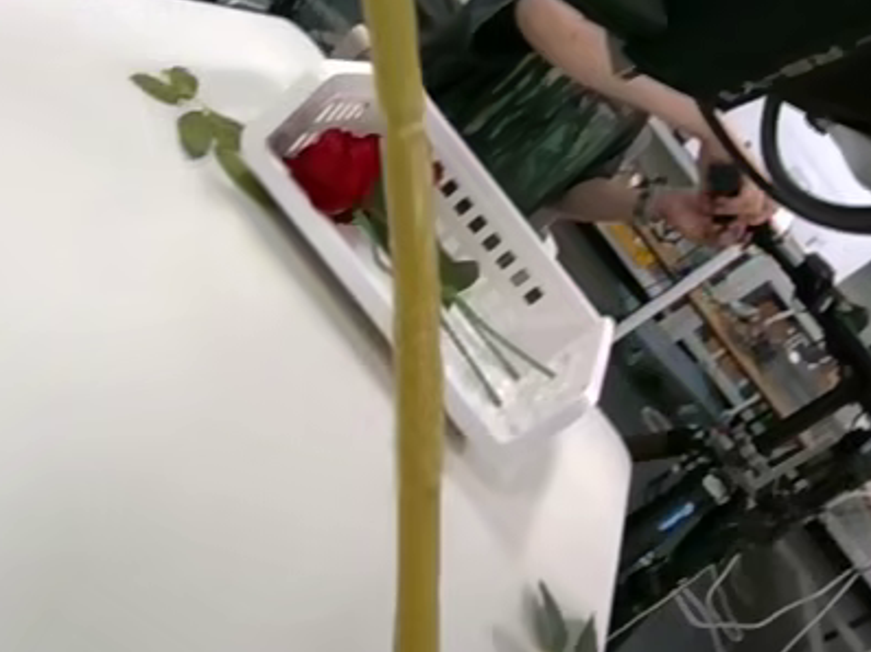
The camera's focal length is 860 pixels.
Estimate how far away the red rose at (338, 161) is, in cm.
72.2
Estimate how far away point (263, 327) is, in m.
0.616
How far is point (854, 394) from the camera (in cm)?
122.4
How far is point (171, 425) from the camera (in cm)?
48.1
